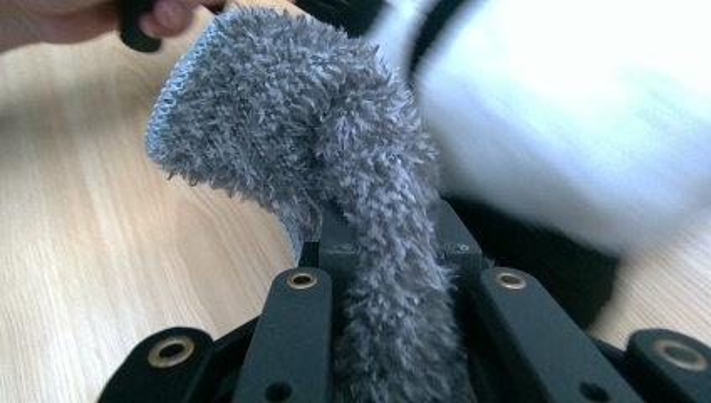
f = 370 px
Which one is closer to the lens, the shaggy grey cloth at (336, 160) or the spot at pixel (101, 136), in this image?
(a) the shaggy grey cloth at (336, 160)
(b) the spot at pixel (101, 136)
a
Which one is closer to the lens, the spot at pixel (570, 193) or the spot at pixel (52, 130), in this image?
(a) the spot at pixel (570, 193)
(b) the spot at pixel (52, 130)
a
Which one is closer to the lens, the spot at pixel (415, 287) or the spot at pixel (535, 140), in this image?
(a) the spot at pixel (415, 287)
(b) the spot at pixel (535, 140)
a
